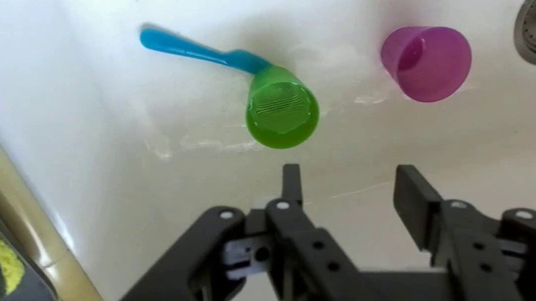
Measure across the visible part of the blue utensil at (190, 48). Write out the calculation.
Actual size ≈ 14.5 cm
Endpoints: (140, 36), (268, 67)
Size in the image = √((268 - 140)² + (67 - 36)²) = 132 px
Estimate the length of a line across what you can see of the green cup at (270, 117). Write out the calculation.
Actual size ≈ 7.7 cm
Endpoints: (252, 136), (303, 84)
Size in the image = √((303 - 252)² + (136 - 84)²) = 73 px
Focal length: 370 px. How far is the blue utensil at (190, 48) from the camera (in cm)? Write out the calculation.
Distance = focal length · actual size / size in the image = 370 · 14.5 / 132 = 40.6 cm
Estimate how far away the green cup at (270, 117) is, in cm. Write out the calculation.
Distance = focal length · actual size / size in the image = 370 · 7.7 / 73 = 39.0 cm
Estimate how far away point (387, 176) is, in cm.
51.2
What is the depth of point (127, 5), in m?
0.39
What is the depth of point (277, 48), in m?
0.43
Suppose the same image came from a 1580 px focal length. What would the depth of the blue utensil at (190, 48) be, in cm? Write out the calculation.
Distance = focal length · actual size / size in the image = 1580 · 14.5 / 132 = 173.6 cm
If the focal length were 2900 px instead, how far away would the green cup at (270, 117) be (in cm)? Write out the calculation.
Distance = focal length · actual size / size in the image = 2900 · 7.7 / 73 = 305.9 cm
